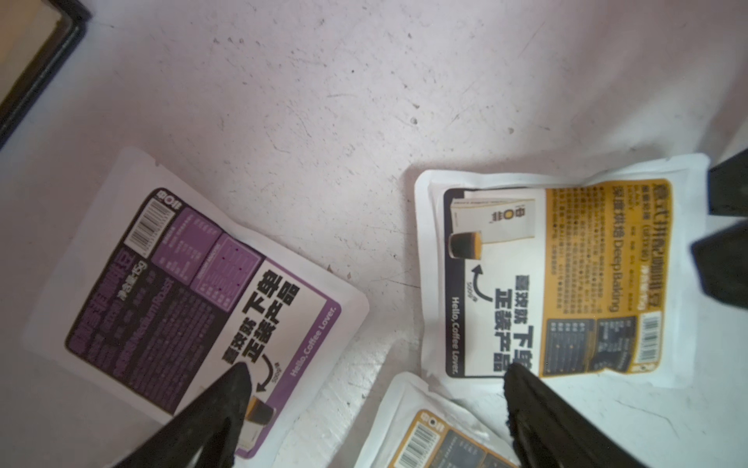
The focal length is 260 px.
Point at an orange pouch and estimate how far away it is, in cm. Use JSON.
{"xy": [555, 276], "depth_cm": 10.9}
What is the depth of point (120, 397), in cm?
12.2
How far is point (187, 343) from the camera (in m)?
0.114
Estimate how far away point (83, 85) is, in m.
0.115
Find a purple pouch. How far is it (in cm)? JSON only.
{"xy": [194, 307], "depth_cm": 11.3}
